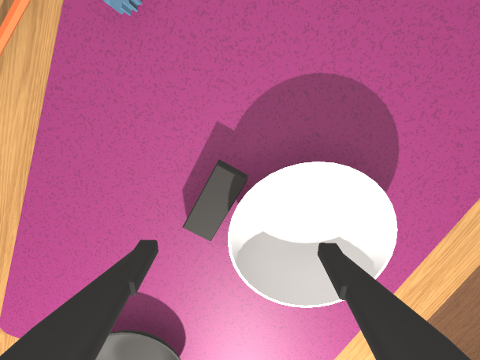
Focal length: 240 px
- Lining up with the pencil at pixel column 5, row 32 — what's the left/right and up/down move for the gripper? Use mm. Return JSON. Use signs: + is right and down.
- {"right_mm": -206, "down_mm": -123}
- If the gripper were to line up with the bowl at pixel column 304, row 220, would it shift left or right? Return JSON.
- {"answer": "right"}
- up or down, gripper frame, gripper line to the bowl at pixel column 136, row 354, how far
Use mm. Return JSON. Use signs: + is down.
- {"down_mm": 269}
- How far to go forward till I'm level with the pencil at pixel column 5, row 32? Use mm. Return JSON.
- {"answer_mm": 140}
